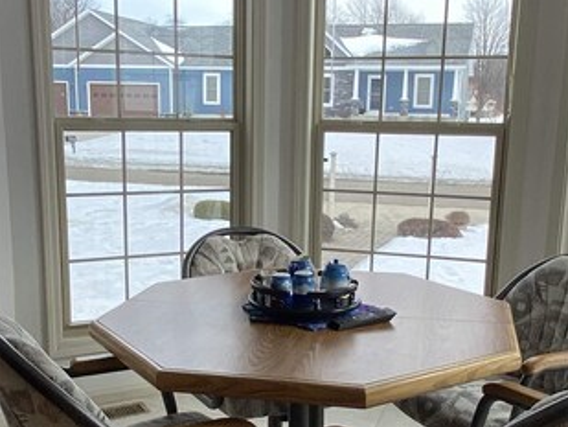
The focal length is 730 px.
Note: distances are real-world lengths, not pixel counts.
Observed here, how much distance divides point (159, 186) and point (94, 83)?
586 millimetres

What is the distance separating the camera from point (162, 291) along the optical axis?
2.61m

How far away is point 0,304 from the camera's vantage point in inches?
129

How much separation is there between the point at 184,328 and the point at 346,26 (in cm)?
216

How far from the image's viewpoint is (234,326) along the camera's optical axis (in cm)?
217

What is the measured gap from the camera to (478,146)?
364cm

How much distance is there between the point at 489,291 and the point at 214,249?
4.80ft

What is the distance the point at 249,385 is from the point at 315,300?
58 cm

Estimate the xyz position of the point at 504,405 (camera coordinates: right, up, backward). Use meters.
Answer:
(0.74, -0.64, -2.39)

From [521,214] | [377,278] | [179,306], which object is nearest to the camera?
[179,306]

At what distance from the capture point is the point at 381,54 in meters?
3.76

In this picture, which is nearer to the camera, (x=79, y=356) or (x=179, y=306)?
(x=179, y=306)

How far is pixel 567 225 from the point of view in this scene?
338cm

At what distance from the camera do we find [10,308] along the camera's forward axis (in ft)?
11.0

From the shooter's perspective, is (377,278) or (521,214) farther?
(521,214)

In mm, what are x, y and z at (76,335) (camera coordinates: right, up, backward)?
(-1040, -614, -3599)

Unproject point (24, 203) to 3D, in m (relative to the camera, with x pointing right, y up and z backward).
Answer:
(-1.20, 0.04, -3.37)

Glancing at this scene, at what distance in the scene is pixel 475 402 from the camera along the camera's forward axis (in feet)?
7.89

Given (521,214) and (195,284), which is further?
(521,214)

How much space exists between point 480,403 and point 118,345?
1.11 m

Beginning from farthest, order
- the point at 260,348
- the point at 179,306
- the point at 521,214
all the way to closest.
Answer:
1. the point at 521,214
2. the point at 179,306
3. the point at 260,348

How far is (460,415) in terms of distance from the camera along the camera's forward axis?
2.35 m

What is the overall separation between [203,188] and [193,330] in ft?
5.74
